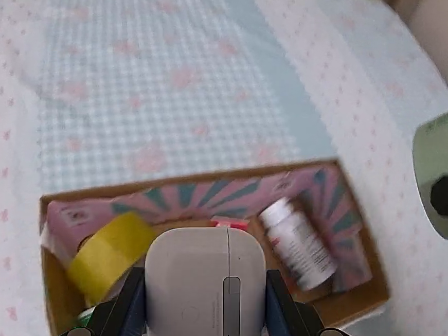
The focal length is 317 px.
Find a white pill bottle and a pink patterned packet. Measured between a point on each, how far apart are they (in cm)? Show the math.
White pill bottle: at (302, 250), depth ~ 33.9 cm
Pink patterned packet: at (201, 193), depth ~ 31.5 cm
Difference across the image ~ 12.9 cm
Depth difference = 33.9 - 31.5 = 2.4 cm
Distance = sqrt(difference across the image**2 + depth difference**2) = sqrt(12.9**2 + 2.4**2) = 13.1 cm
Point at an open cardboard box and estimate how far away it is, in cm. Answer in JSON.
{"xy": [373, 266], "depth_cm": 29.3}
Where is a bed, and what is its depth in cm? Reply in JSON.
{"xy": [154, 62], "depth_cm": 47.6}
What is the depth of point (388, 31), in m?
0.693
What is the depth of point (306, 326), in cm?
8.3
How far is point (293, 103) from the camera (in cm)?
49.0
